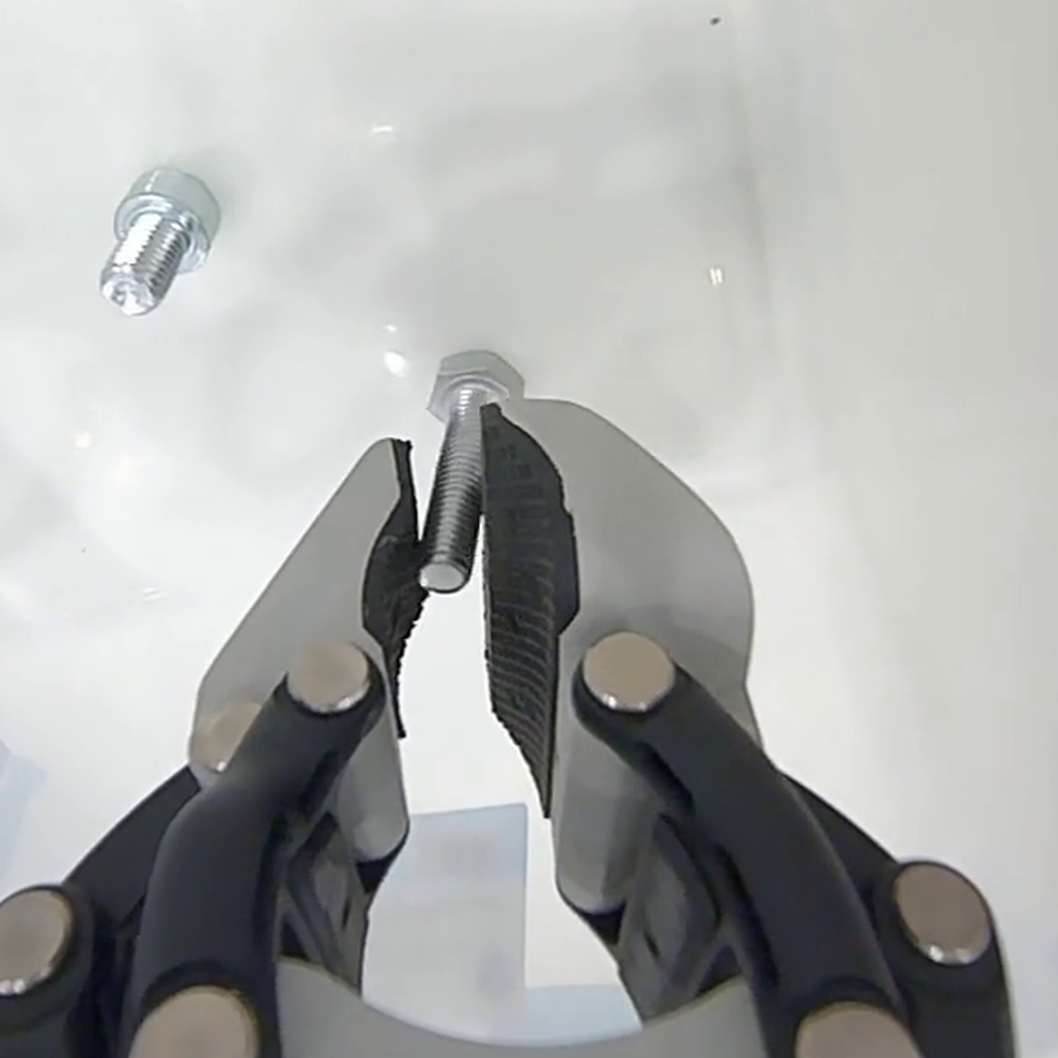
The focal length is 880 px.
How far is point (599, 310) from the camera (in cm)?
13.4
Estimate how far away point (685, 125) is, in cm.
11.3
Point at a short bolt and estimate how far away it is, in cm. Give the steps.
Pixel: (151, 240)
Edge pixels: (122, 312), (191, 174)
Span in the image = sqrt((191 - 122)^2 + (312 - 174)^2) = 154 px
Real span ≈ 2.1 cm
Distance from the camera = focal length * real span / span in the image = 880 * 2.1 / 154 = 12.0 cm
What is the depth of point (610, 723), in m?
0.082
